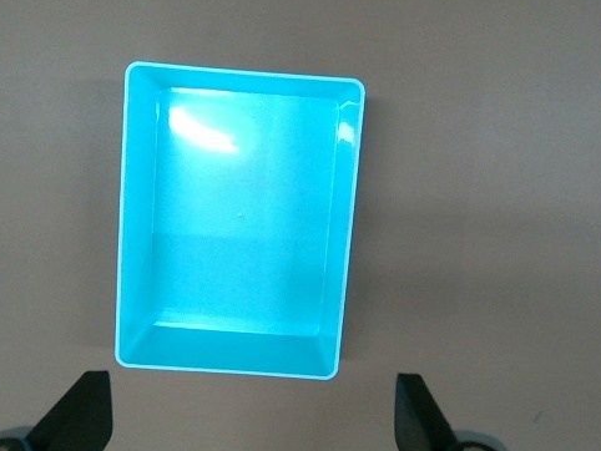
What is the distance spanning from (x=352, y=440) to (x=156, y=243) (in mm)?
370

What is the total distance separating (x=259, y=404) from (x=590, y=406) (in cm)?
44.8

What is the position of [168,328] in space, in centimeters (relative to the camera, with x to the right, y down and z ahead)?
(-16.8, 13.1, 61.3)

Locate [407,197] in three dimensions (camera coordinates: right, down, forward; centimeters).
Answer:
(13.3, -3.5, 61.1)

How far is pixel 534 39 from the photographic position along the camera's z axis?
0.592 m

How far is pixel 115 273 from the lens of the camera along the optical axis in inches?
23.67

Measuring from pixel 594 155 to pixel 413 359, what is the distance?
0.347 meters

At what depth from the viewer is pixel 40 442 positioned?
11.3cm

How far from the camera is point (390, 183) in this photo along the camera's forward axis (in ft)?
1.992

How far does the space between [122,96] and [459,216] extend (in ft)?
1.448

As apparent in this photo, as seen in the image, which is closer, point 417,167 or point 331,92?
point 331,92

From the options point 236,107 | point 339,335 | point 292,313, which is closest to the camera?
point 339,335

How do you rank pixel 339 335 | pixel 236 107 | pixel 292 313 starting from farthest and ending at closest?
pixel 292 313, pixel 236 107, pixel 339 335

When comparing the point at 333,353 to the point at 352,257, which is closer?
the point at 333,353

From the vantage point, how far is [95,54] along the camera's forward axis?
1.841 ft

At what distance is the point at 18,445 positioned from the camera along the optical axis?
10.7cm

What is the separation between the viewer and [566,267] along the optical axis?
637 millimetres

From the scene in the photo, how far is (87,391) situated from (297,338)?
19.69 inches

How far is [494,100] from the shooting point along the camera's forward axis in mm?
600

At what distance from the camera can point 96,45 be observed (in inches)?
22.04

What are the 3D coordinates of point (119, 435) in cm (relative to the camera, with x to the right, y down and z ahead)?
(-24.1, 27.9, 63.3)

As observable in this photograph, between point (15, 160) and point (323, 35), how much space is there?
0.403m

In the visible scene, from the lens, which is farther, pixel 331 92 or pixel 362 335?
pixel 362 335
